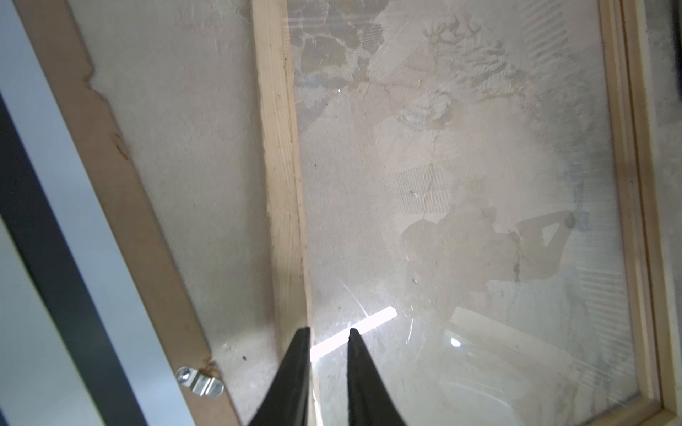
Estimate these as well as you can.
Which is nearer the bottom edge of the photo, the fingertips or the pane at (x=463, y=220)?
The fingertips are closer to the bottom edge than the pane at (x=463, y=220).
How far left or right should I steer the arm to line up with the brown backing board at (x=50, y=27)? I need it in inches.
Should be 4.8 in left.
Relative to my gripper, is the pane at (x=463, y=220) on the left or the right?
Hmm, right.
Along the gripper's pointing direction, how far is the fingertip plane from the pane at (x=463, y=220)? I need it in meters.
It's 0.083 m.
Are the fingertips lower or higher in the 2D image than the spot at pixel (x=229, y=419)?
The fingertips are higher in the 2D image.
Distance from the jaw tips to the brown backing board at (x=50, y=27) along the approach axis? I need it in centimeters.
Close to 6.8 cm.
